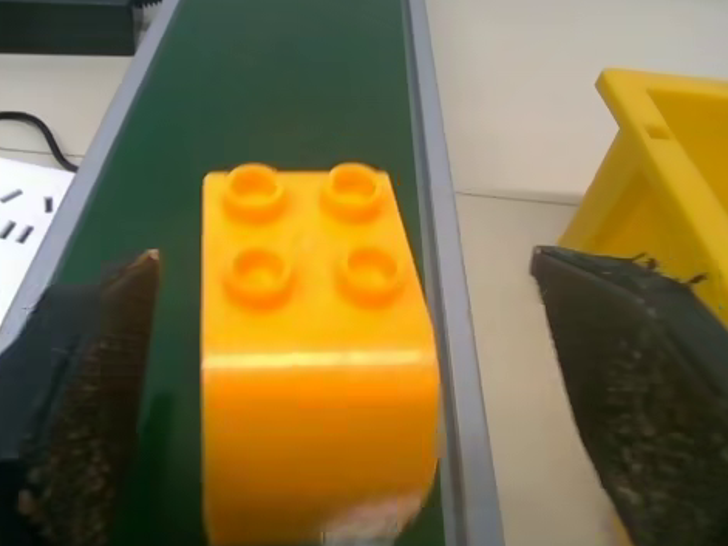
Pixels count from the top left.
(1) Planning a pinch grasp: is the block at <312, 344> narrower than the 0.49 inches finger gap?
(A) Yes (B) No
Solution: B
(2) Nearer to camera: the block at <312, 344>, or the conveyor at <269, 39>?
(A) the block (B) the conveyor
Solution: A
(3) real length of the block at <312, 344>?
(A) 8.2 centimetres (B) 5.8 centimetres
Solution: B
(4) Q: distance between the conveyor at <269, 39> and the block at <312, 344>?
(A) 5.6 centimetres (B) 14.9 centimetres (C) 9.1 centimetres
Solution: B
